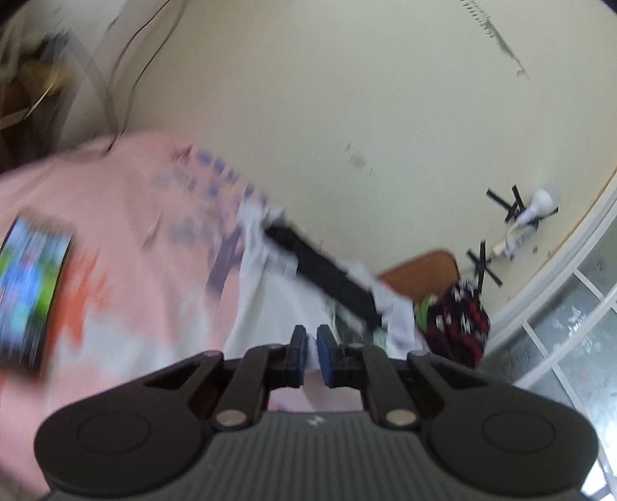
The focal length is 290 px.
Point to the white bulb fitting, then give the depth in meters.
(540, 202), 0.58 m
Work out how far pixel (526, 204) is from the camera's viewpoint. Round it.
approx. 0.64 m
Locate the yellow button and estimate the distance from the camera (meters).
I don't see the yellow button anywhere in the frame.
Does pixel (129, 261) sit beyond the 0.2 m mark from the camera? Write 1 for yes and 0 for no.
1
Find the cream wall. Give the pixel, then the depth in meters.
(386, 96), 0.51 m
